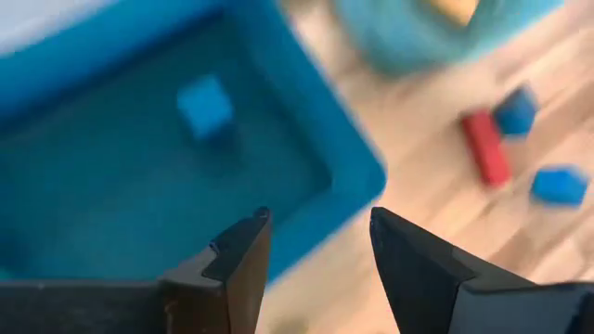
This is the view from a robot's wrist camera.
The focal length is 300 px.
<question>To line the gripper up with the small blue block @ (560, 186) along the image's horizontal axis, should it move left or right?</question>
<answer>Right</answer>
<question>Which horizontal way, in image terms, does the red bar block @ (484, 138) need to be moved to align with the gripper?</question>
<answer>Left</answer>
